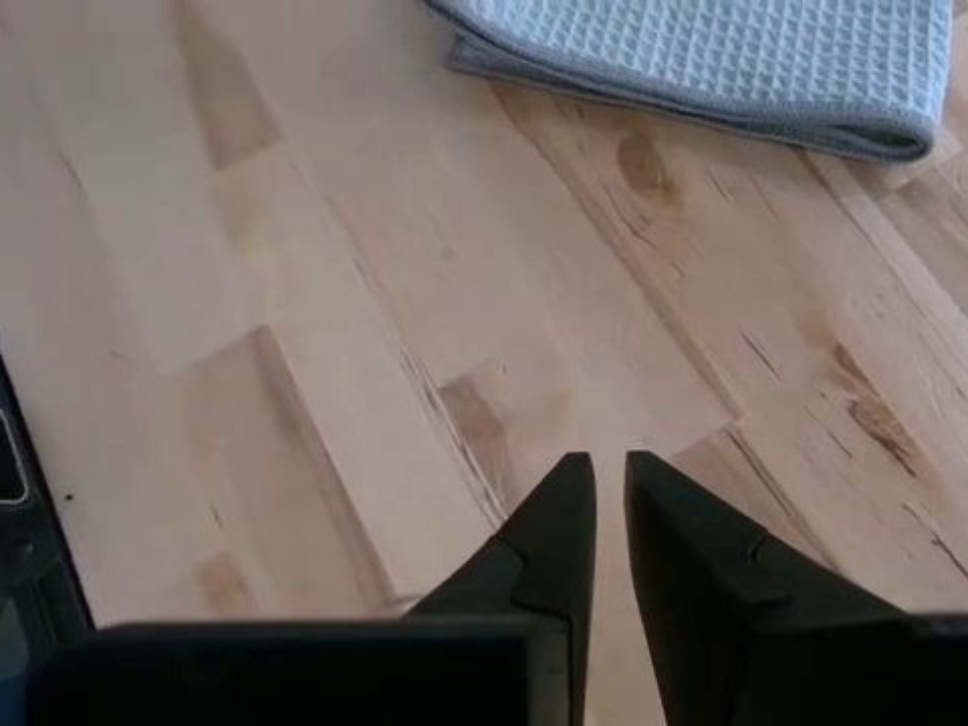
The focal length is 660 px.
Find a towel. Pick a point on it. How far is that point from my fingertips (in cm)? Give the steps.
Where the fingertips would meet: pixel (613, 477), depth: about 10.9 cm
Towel: pixel (817, 73), depth: about 24.6 cm
Ahead = object depth - fingertip depth = 24.6 - 10.9 = 13.7 cm
Right of the fingertips: about 9.1 cm
Down from the fingertips: about -12.8 cm
Total distance = sqrt(ahead^2 + right^2 + down^2) = sqrt(13.7^2 + 9.1^2 + (-12.8)^2) = 20.8 cm
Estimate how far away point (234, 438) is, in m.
0.234
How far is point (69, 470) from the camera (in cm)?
23.5
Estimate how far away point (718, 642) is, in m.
0.065
